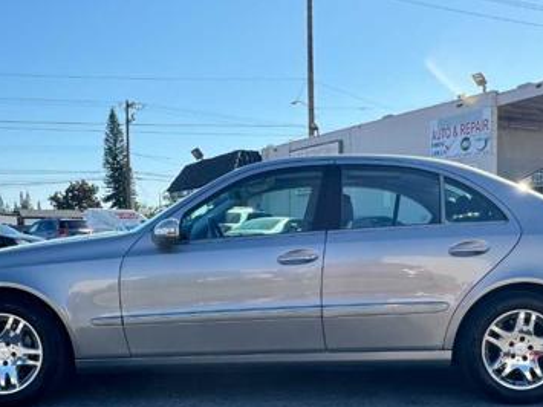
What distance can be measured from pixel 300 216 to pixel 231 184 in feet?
1.68

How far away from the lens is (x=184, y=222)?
13.2 feet

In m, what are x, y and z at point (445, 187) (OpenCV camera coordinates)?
(1.17, -0.10, 4.07)

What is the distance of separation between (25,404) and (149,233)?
1.37 meters

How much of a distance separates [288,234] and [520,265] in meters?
1.50

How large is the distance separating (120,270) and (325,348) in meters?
1.41

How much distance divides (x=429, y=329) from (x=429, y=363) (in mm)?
238

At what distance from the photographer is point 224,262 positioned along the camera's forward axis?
152 inches

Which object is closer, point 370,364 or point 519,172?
point 370,364

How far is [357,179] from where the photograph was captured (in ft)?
13.5

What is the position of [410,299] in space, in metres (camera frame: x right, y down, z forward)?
(0.89, 0.61, 3.79)

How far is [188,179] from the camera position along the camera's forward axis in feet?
110

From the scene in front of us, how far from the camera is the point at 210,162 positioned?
105 ft

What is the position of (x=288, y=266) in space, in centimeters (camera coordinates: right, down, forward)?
(11, 41, 382)

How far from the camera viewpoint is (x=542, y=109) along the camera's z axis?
17934 mm

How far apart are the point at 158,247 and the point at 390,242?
4.91 feet

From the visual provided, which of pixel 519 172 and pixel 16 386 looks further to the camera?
pixel 519 172

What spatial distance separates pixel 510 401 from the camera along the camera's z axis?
3.78 meters

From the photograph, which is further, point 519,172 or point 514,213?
point 519,172

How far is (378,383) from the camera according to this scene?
4267 millimetres

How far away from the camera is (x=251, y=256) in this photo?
3862 millimetres
